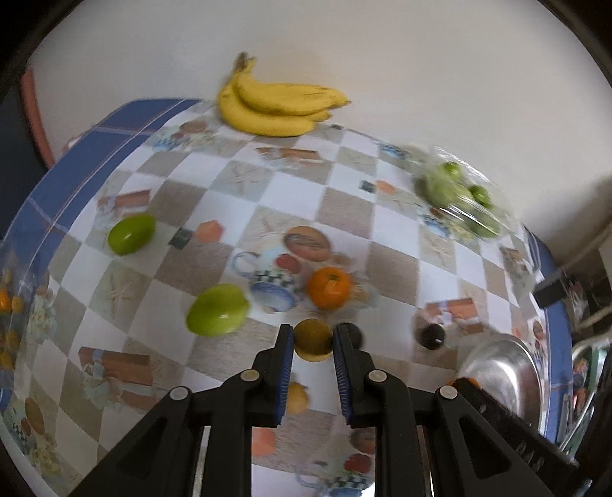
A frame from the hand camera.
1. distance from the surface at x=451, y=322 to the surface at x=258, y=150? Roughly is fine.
34 cm
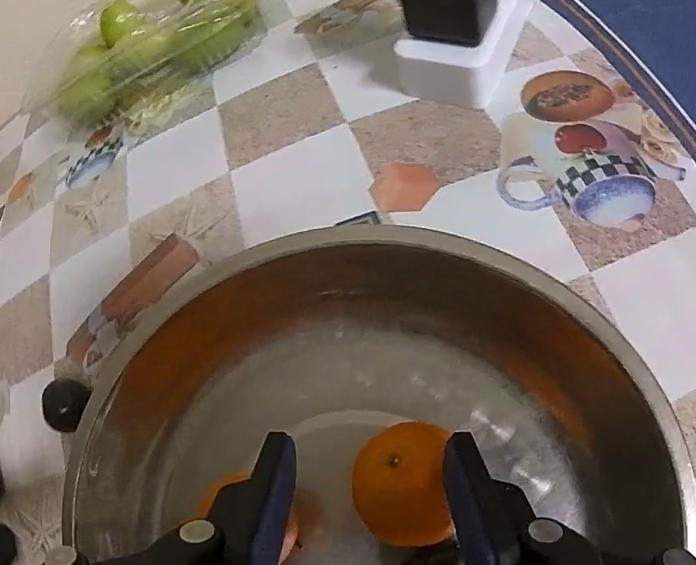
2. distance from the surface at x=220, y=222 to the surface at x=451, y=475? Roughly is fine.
17 cm
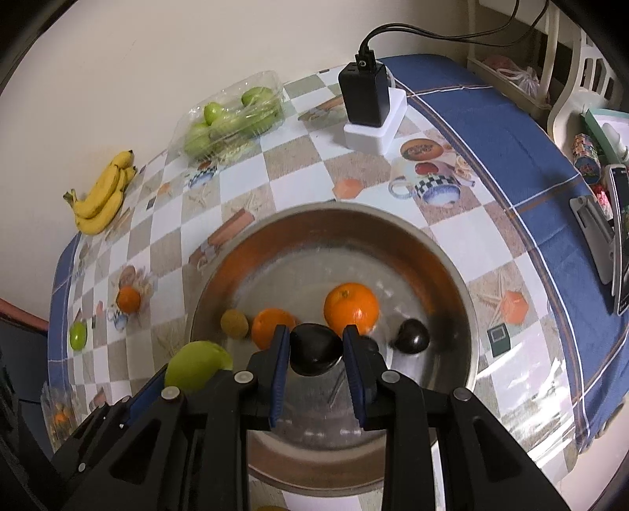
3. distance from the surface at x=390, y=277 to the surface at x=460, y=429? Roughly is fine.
15 cm
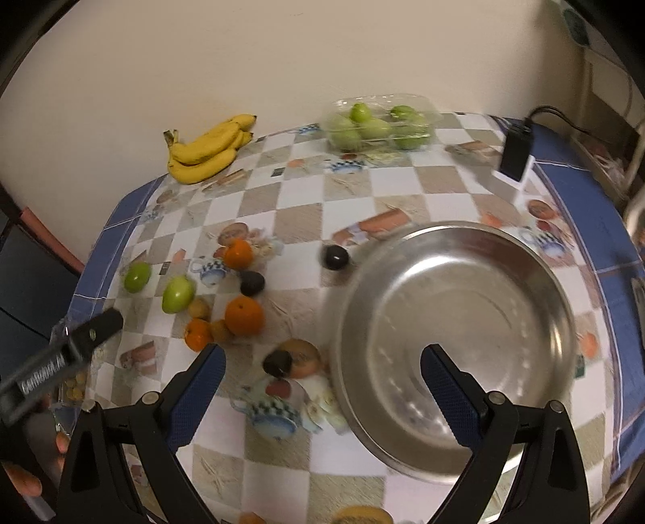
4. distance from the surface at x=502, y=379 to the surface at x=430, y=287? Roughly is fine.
12 cm
